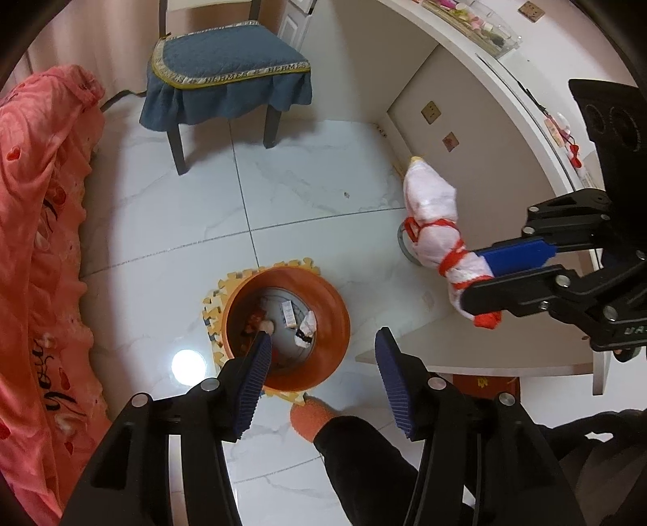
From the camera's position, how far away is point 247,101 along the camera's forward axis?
22.08 inches

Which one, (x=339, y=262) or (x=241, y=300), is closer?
(x=241, y=300)

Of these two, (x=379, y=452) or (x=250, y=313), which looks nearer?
(x=379, y=452)

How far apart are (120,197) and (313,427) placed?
100.7 centimetres

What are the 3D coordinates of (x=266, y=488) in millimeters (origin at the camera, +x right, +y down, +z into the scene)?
(-177, 685, 580)

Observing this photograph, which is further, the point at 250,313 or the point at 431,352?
the point at 250,313

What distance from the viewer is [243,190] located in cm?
80.0

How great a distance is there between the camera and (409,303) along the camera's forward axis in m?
0.887

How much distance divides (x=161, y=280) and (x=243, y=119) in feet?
2.425

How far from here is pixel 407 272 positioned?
917 millimetres

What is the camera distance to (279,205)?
825mm

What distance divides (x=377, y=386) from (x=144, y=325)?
778 millimetres

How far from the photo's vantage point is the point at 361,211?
921 mm

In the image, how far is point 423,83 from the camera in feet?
2.515

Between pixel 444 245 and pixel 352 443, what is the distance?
0.548 m

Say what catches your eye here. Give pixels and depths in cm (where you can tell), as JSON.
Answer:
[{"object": "pink bed", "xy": [37, 227]}, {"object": "yellow foam mat", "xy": [210, 302], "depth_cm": 67.1}, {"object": "white desk", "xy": [506, 105]}, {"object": "blue-cushioned chair", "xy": [227, 69]}, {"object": "orange round bin", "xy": [330, 320]}]

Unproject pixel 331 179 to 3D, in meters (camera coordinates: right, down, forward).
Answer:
(0.042, -0.386, 0.918)

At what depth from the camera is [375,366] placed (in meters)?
0.788
